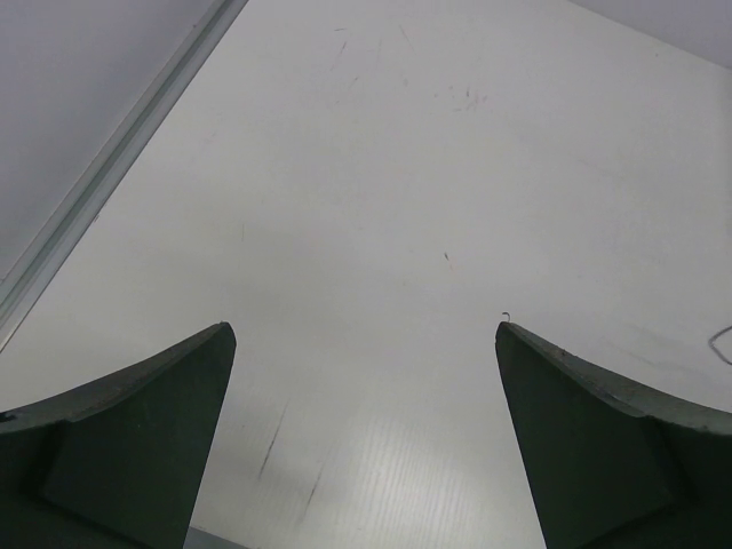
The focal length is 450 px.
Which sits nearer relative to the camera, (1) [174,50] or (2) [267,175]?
(2) [267,175]

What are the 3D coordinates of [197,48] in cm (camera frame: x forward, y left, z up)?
(49.9, 17.8, 27.1)

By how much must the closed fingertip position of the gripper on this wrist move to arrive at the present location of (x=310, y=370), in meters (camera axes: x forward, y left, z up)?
(0.216, 0.036, -0.049)

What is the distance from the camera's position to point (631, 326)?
42.4 centimetres

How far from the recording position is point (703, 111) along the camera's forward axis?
558 millimetres

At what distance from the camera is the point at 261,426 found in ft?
1.133

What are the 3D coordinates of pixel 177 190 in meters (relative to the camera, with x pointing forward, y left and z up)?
(0.410, 0.163, 0.090)

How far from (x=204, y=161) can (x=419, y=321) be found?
25.1cm

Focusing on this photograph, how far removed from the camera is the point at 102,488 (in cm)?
7.9

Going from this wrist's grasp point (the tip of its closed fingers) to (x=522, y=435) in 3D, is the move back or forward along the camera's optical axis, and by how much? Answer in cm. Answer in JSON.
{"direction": "back", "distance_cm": 2.4}

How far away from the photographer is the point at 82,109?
0.424m

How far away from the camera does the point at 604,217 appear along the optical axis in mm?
468

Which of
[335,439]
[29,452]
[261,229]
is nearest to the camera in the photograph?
[29,452]

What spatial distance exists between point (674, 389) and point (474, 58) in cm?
42.0

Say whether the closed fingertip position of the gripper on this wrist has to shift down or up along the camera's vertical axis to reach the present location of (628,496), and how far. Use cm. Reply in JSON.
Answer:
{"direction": "down", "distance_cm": 1.8}

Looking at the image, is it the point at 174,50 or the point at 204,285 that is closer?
the point at 204,285

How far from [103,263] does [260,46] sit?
0.959 feet

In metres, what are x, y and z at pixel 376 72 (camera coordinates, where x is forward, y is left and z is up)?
(0.499, -0.023, 0.243)

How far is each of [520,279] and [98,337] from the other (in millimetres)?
370

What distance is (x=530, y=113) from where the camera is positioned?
1.670ft

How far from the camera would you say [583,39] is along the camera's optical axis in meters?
0.575

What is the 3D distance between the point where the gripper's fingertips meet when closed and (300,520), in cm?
23.7

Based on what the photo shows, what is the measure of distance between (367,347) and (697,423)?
1.041ft

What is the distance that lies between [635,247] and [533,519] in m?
0.294

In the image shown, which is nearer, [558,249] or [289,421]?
[289,421]

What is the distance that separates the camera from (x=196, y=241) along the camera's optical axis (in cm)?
39.3

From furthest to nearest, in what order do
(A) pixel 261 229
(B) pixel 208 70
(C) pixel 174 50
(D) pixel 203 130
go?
(C) pixel 174 50 → (B) pixel 208 70 → (D) pixel 203 130 → (A) pixel 261 229
